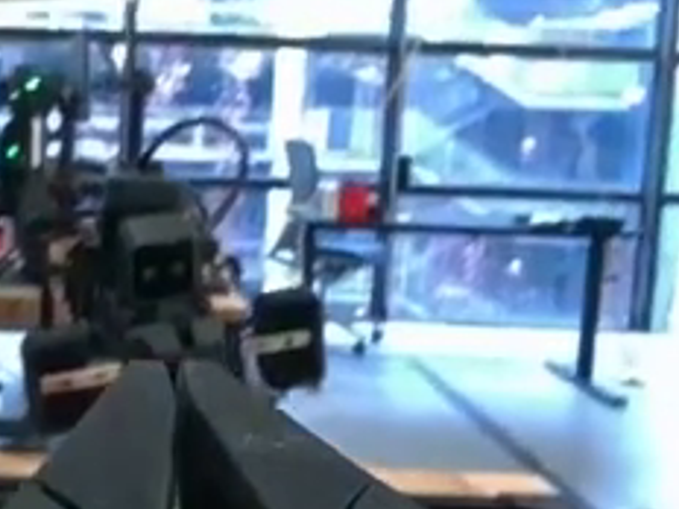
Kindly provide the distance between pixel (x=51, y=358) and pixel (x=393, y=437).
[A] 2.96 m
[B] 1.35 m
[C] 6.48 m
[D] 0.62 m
A
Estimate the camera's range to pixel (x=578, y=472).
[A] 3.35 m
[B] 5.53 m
A
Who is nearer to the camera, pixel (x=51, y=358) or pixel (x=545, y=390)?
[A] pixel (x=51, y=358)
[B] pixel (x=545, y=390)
A
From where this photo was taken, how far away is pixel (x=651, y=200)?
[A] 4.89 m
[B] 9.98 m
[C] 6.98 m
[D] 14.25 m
A
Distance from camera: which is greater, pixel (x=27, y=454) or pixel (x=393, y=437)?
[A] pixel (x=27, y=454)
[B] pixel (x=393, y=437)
B
